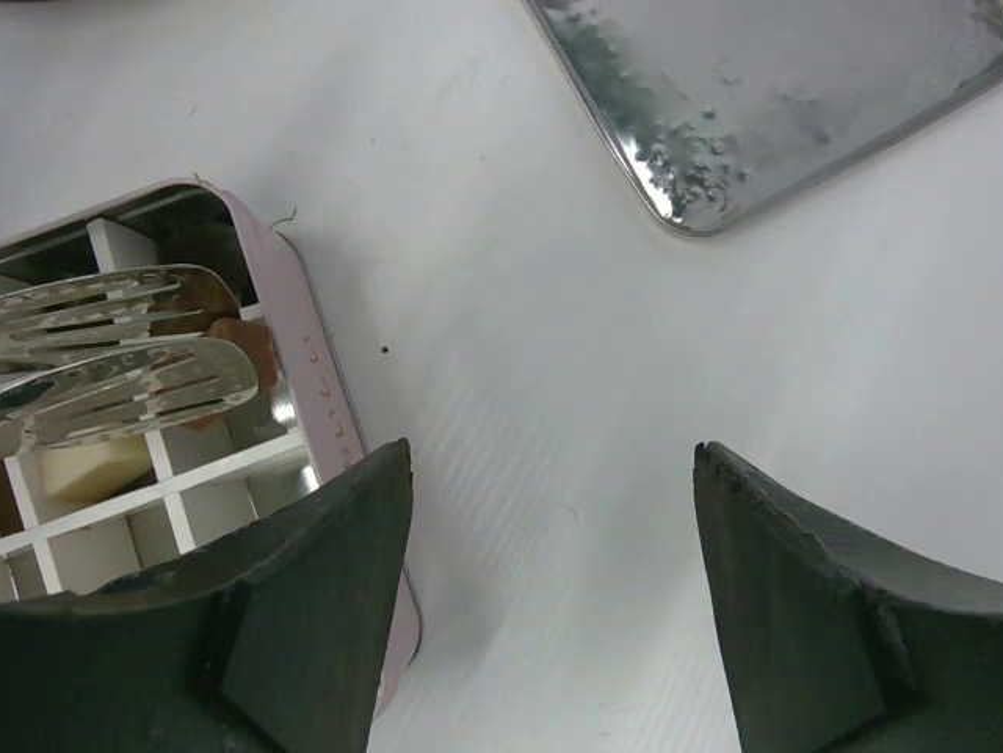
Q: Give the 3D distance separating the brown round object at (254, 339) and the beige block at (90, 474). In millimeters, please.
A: 72 millimetres
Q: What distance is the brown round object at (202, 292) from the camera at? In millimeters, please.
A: 190 millimetres
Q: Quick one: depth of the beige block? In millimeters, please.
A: 214 millimetres
